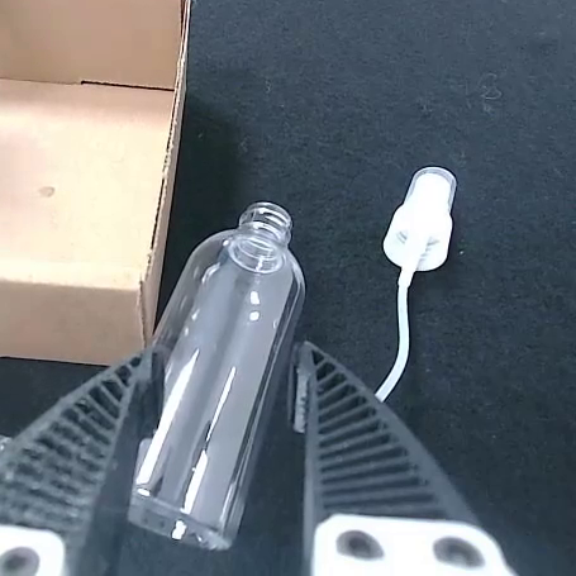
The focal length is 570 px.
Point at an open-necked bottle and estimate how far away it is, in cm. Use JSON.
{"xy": [225, 348], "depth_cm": 16.7}
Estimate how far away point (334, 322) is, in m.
0.212
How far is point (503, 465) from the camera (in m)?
0.184
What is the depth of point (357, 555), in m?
0.077
